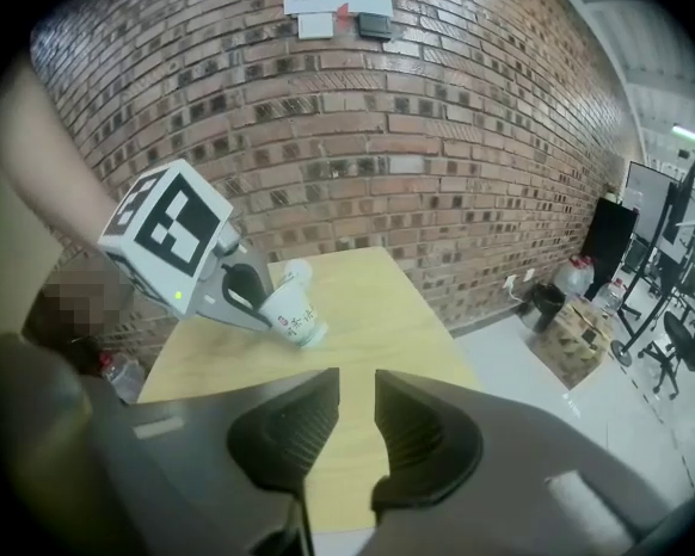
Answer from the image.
1. Give the depth of the spot at <360, 430> relative to the camera. In centimetres, please. Just the number.
18.4
2. How much is the distance from the spot at <300, 229> to the spot at <339, 148>, in centimetres? Just the number.
26.4
3. How far is the spot at <343, 310> away from the spot at <360, 430>, in centimetres? Just the number.
22.2
4. Tell me the distance from the viewpoint to the spot at <404, 190>. In centimetres, please. Just the number.
52.9
5. How far away from the viewer does the spot at <318, 195> sit, in centimetres? Just the number.
50.2
